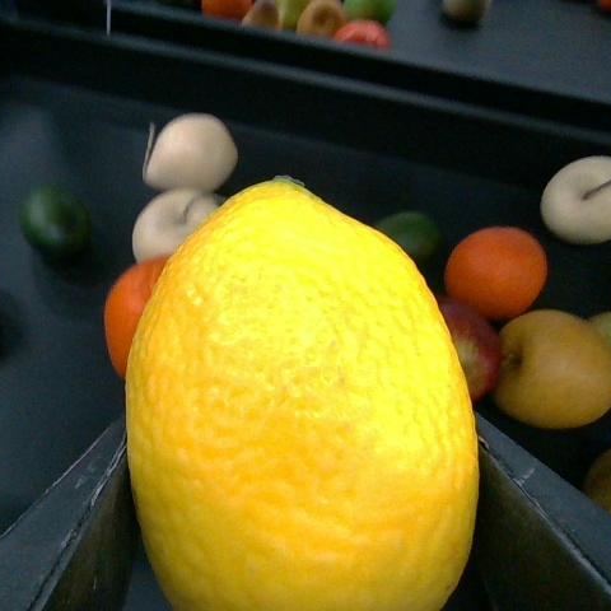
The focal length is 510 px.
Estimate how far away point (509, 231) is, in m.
0.439
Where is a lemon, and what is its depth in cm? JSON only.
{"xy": [303, 439], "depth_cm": 6.6}
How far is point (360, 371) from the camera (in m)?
0.070
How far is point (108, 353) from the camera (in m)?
0.411
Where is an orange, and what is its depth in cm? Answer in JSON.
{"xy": [497, 270], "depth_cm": 42.1}
